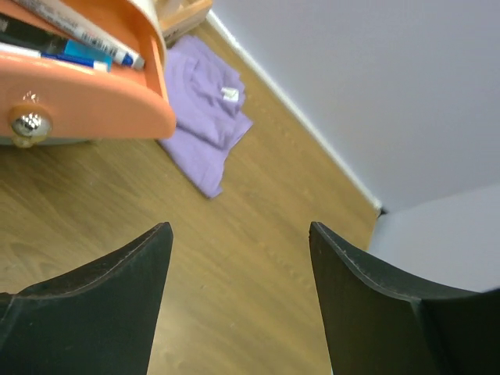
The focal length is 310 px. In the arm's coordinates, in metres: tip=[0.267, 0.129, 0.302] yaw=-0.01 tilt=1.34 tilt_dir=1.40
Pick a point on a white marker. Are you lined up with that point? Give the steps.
White marker: at (56, 12)
Going straight down, the gripper lands at: (111, 288)
Offset right in the image ≈ -0.111 m
Offset up in the image ≈ 0.176 m
Image right, in the arm's axes = (cos(yaw), sin(yaw)) = (cos(-0.01), sin(-0.01)) = (1.000, -0.010)
Image up, in the arm's axes = (-sin(yaw), cos(yaw)) = (0.010, 1.000)
Move = offset right × image right + offset up × image up = -0.111 × (1.000, -0.010) + 0.176 × (0.010, 1.000) = (-0.109, 0.177) m
Target = tip + move = (0.267, 0.129) + (-0.109, 0.177) = (0.158, 0.306) m
Length of the move = √((-0.109)² + 0.177²) = 0.208 m
Lined up (within 0.02 m)? 0.208 ≥ 0.02, so no
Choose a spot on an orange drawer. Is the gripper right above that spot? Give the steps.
Orange drawer: at (120, 103)
Going straight down, the gripper lands at: (111, 288)
Offset right in the image ≈ -0.057 m, after correcting for the viewing angle (in raw pixels, the point is right of the landing spot)
Offset up in the image ≈ 0.093 m
Image right, in the arm's axes = (cos(yaw), sin(yaw)) = (cos(-0.01), sin(-0.01)) = (1.000, -0.010)
Image up, in the arm's axes = (-sin(yaw), cos(yaw)) = (0.010, 1.000)
Move = offset right × image right + offset up × image up = -0.057 × (1.000, -0.010) + 0.093 × (0.010, 1.000) = (-0.056, 0.094) m
Target = tip + move = (0.267, 0.129) + (-0.056, 0.094) = (0.211, 0.223) m
Length of the move = √((-0.056)² + 0.094²) = 0.109 m
Lined up (within 0.02 m)? 0.109 ≥ 0.02, so no
